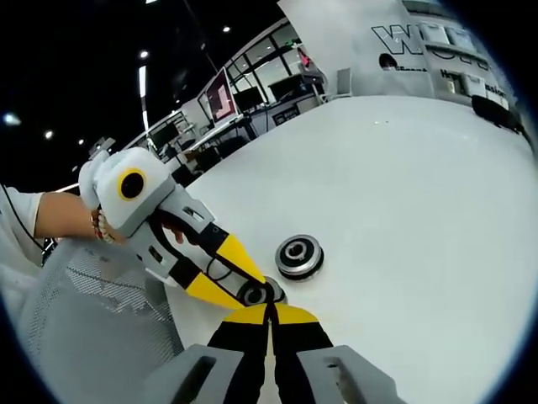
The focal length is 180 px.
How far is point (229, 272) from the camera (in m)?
0.19
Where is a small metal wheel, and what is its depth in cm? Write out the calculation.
Position in the image: (299, 256)
Edge pixels: (278, 268), (320, 247)
Span in pixels = sqrt((320 - 278)^2 + (268 - 247)^2) = 47 px
Physical span ≈ 4.0 cm
Distance = focal length * physical span / span in pixels = 180 * 4.0 / 47 = 15.3 cm
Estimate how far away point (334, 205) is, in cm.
20.5
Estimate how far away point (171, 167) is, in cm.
292.2
